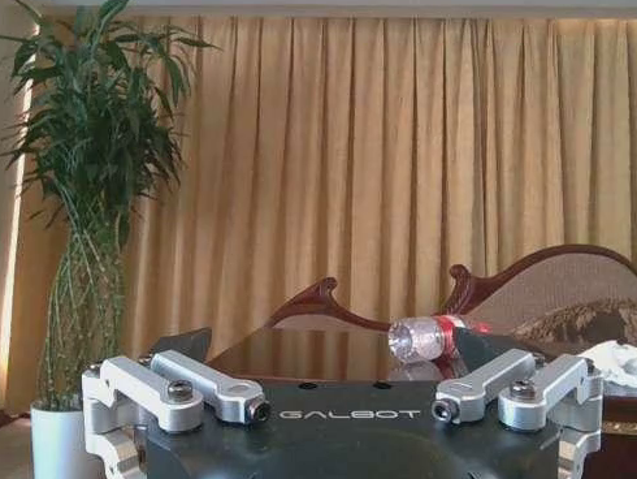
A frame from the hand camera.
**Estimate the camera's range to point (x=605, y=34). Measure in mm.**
2764 millimetres.

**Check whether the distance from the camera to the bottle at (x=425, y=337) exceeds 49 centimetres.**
Yep.

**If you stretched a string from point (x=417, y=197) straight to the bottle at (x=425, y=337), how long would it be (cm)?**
203.9 centimetres.

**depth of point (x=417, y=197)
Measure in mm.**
2724 millimetres.

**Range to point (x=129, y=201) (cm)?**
200.9 centimetres.

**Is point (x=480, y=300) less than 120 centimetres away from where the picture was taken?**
Nope.

